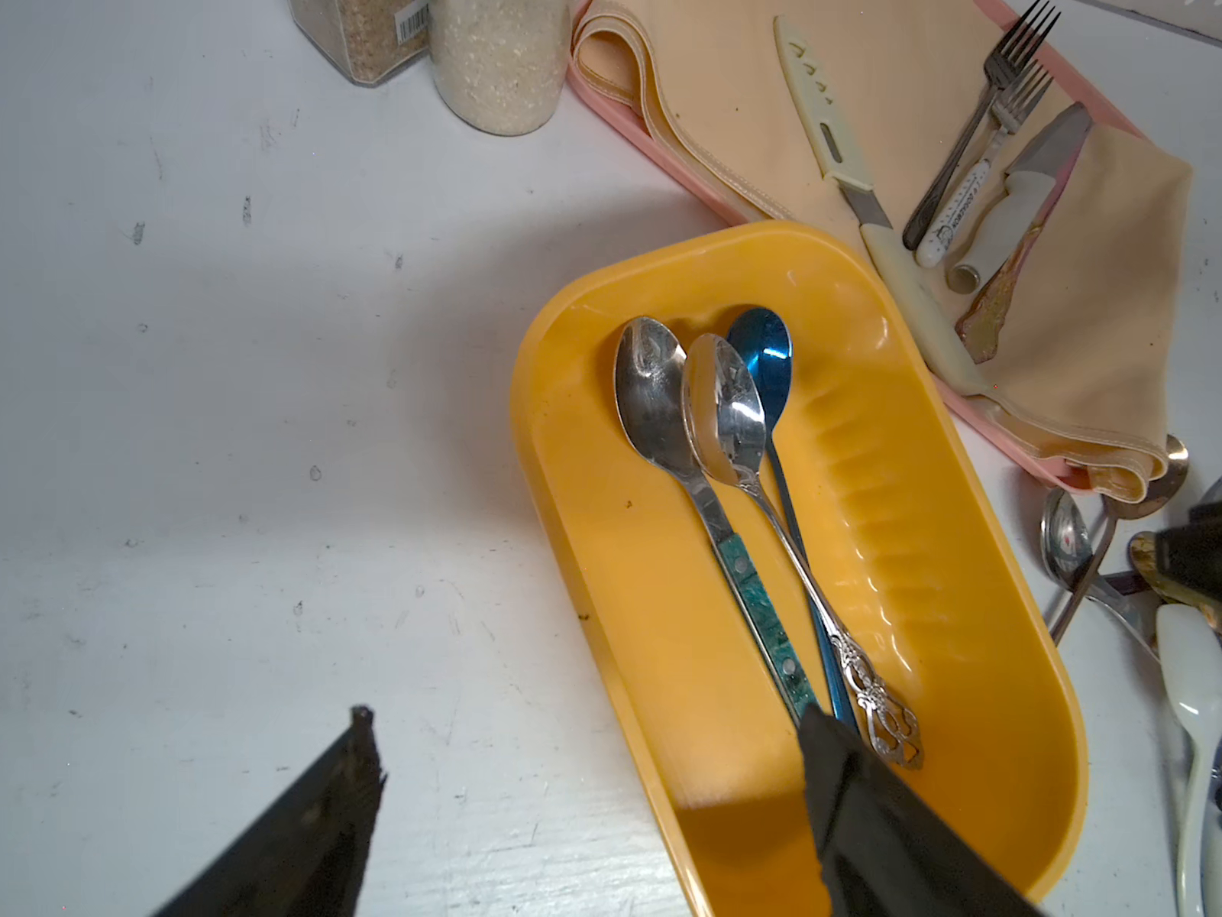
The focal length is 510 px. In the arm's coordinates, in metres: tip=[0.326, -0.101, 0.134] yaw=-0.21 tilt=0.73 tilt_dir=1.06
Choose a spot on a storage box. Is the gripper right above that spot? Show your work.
Storage box: pixel (892, 515)
Spot straight below the gripper: (510, 647)
Gap right in the image ≈ 0.169 m
Gap up in the image ≈ 0.052 m
Image right, in the arm's axes = (cos(yaw), sin(yaw)) = (cos(-0.21), sin(-0.21)) = (0.978, -0.208)
Image up, in the arm's axes = (-sin(yaw), cos(yaw)) = (0.208, 0.978)
Move = gap right · image right + gap up · image up = 0.169 · (0.978, -0.208) + 0.052 · (0.208, 0.978) = (0.176, 0.016) m
New position = tip + move = (0.326, -0.101) + (0.176, 0.016) = (0.502, -0.085) m
Length of the move = √(0.176² + 0.016²) = 0.177 m
Lined up (within 0.02 m)? 0.177 ≥ 0.02, so no
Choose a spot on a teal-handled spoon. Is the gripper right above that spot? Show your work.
Teal-handled spoon: pixel (650, 396)
Spot straight below the gripper: (510, 647)
Gap right in the image ≈ 0.050 m
Gap up in the image ≈ 0.095 m
Image right, in the arm's axes = (cos(yaw), sin(yaw)) = (cos(-0.21), sin(-0.21)) = (0.978, -0.208)
Image up, in the arm's axes = (-sin(yaw), cos(yaw)) = (0.208, 0.978)
Move = gap right · image right + gap up · image up = 0.050 · (0.978, -0.208) + 0.095 · (0.208, 0.978) = (0.069, 0.083) m
New position = tip + move = (0.326, -0.101) + (0.069, 0.083) = (0.395, -0.018) m
Length of the move = √(0.069² + 0.083²) = 0.108 m
Lined up (within 0.02 m)? 0.108 ≥ 0.02, so no
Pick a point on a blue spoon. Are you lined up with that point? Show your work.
Blue spoon: pixel (766, 348)
Spot straight below the gripper: (510, 647)
Gap right in the image ≈ 0.103 m
Gap up in the image ≈ 0.117 m
Image right, in the arm's axes = (cos(yaw), sin(yaw)) = (cos(-0.21), sin(-0.21)) = (0.978, -0.208)
Image up, in the arm's axes = (-sin(yaw), cos(yaw)) = (0.208, 0.978)
Move = gap right · image right + gap up · image up = 0.103 · (0.978, -0.208) + 0.117 · (0.208, 0.978) = (0.125, 0.093) m
New position = tip + move = (0.326, -0.101) + (0.125, 0.093) = (0.451, -0.008) m
Length of the move = √(0.125² + 0.093²) = 0.156 m
Lined up (within 0.02 m)? 0.156 ≥ 0.02, so no
